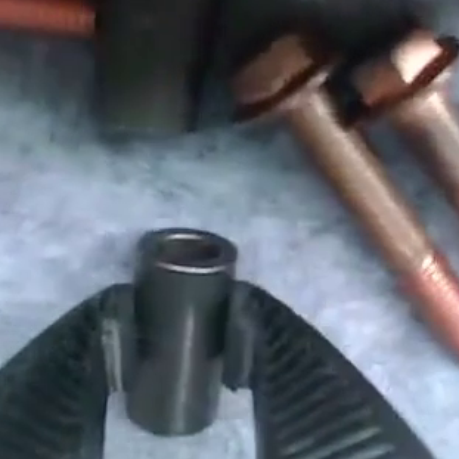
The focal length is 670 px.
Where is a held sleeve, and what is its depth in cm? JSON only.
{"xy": [182, 273], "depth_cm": 10.6}
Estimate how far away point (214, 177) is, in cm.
12.2
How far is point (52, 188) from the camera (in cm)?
12.4
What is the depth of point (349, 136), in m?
0.111
